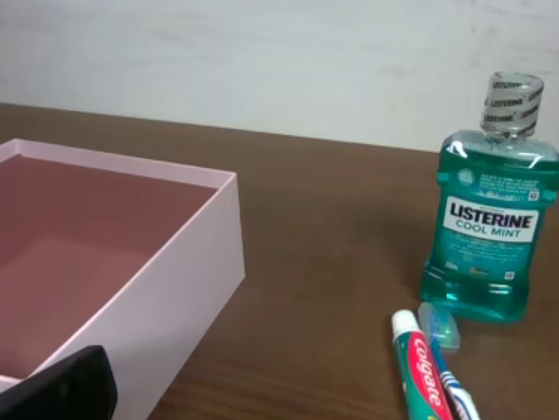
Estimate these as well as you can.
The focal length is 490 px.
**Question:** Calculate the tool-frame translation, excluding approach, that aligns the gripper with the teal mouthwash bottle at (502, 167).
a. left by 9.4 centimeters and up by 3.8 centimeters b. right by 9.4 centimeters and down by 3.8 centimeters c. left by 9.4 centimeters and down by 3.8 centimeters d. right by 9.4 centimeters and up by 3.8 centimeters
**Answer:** b

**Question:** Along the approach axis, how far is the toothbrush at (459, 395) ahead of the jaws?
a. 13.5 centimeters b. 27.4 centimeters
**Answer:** a

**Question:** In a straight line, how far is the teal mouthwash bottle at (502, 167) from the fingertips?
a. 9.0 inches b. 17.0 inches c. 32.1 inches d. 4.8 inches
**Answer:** a

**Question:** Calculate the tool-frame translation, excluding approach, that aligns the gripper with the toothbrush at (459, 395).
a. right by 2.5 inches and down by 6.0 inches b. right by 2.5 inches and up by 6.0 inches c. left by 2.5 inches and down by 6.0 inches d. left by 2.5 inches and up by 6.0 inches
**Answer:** a

